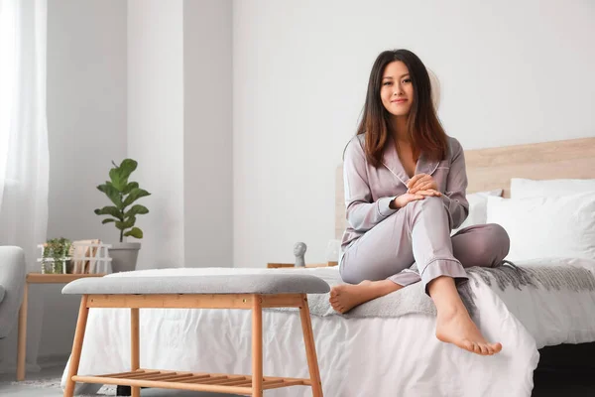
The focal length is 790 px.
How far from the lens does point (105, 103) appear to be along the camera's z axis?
4.97 metres

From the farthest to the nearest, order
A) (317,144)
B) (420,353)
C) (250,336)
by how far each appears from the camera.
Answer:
(317,144), (250,336), (420,353)

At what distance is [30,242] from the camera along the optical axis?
4.29 metres

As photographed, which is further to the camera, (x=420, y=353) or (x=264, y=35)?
(x=264, y=35)

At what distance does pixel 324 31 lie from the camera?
15.4ft

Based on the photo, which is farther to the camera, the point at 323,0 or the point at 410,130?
the point at 323,0

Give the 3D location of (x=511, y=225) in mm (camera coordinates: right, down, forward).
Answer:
(866, 110, 3203)

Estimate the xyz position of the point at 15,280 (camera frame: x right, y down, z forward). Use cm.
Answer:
(-118, 34, 331)

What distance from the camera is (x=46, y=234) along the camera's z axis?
446 centimetres

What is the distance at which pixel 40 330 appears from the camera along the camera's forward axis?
13.7 ft

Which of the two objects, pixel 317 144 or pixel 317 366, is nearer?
pixel 317 366

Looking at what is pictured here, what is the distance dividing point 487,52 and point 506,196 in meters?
0.75

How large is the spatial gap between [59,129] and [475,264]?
3201 millimetres

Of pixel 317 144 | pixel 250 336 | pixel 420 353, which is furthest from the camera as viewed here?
pixel 317 144

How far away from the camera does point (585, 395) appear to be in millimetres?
2729

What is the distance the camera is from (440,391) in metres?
2.00

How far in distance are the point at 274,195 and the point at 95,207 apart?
1.09 meters

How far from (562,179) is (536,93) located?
1.59 ft

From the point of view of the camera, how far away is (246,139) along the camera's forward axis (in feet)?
16.6

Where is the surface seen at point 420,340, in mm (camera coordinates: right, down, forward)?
(317, 366, 2031)

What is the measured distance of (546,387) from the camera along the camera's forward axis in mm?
2984

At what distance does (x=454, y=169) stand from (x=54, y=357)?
2968 millimetres

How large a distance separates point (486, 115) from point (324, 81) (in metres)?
1.10
